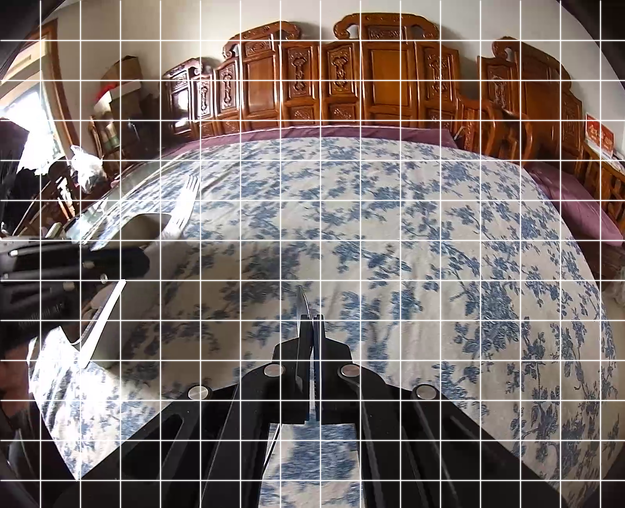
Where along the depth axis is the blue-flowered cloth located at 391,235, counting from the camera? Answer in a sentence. Looking through the camera, the blue-flowered cloth located at 391,235 is about 26.8 cm away.
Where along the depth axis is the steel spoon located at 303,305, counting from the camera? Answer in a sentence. The steel spoon located at 303,305 is at a depth of 21.3 cm.
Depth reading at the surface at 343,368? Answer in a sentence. The camera sees the surface at 343,368 at a depth of 8.0 cm.
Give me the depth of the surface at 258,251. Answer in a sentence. The distance from the camera to the surface at 258,251 is 27.8 cm.
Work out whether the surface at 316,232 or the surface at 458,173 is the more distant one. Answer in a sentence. Of the surface at 316,232 and the surface at 458,173, the camera is farther from the surface at 458,173.
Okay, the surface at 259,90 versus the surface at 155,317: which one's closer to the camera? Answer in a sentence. Of the surface at 155,317 and the surface at 259,90, the one nearer the lens is the surface at 155,317.
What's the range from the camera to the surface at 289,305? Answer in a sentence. From the viewpoint of this photo, the surface at 289,305 is 21.8 cm away.
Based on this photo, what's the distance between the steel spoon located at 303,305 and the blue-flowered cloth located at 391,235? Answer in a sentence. The distance from the steel spoon located at 303,305 to the blue-flowered cloth located at 391,235 is 13.4 cm.
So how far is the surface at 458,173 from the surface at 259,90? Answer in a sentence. The actual distance between the surface at 458,173 and the surface at 259,90 is close to 123.7 cm.
